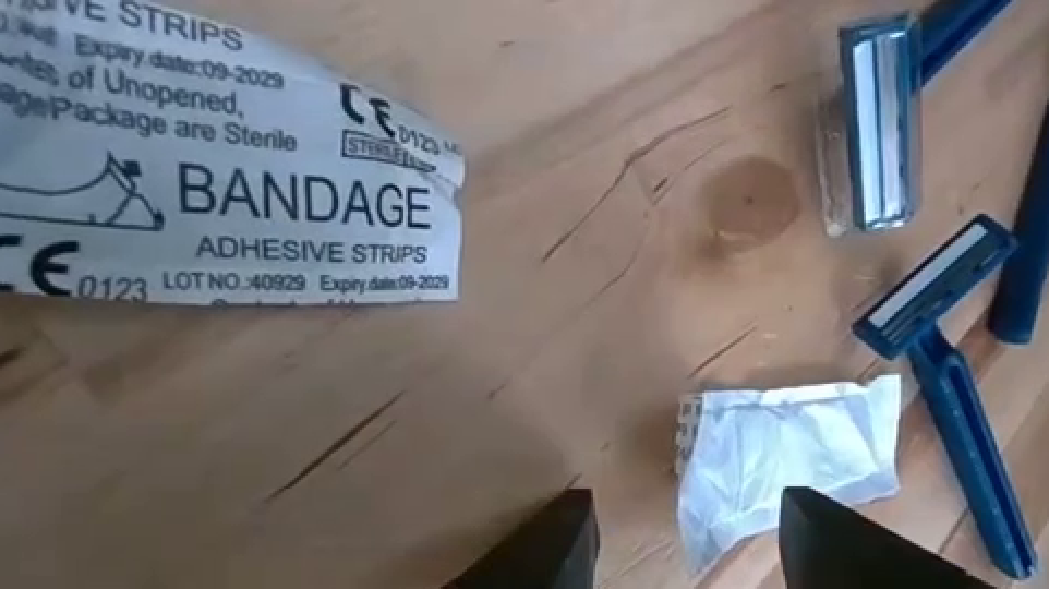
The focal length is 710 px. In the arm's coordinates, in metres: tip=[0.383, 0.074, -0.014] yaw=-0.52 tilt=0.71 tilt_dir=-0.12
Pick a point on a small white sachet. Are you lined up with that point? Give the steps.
Small white sachet: pixel (786, 459)
Where the gripper would land, going straight down: (696, 512)
Gap right in the picture ≈ 0.018 m
Gap up in the picture ≈ 0.006 m
Picture right, in the arm's axes = (cos(yaw), sin(yaw)) = (cos(-0.52), sin(-0.52)) = (0.868, -0.497)
Picture up, in the arm's axes = (-sin(yaw), cos(yaw)) = (0.497, 0.868)
Move = gap right * picture right + gap up * picture up = 0.018 * (0.868, -0.497) + 0.006 * (0.497, 0.868) = (0.019, -0.004) m
Goal = tip + move = (0.383, 0.074) + (0.019, -0.004) = (0.402, 0.070) m
Distance to move = sqrt(0.019^2 + (-0.004)^2) = 0.019 m
Lined up (within 0.02 m)? 0.019 < 0.02, so yes
